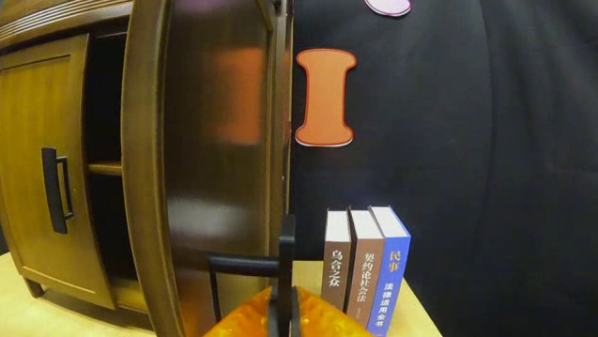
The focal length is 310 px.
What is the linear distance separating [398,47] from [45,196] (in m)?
1.053

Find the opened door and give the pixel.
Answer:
(197, 106)

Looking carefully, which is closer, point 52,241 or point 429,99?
point 52,241

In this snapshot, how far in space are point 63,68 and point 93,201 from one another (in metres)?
0.251

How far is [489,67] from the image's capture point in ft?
2.879

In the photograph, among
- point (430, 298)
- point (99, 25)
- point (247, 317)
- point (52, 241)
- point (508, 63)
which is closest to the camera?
point (247, 317)

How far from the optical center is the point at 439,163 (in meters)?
0.928

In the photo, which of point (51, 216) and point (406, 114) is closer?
point (51, 216)

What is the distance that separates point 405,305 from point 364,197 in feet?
1.424

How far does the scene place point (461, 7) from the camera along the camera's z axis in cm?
85.0

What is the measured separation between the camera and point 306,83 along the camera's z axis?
903 mm

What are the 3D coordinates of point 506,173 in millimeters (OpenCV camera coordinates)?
(712, 30, 853)

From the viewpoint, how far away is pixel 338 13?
2.835 ft

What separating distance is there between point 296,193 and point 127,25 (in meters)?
0.748

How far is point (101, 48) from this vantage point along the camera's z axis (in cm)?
38.2

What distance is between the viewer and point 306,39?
2.889 feet

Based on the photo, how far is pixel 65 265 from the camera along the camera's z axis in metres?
0.418

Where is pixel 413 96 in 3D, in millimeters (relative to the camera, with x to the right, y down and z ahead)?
(378, -261, 906)
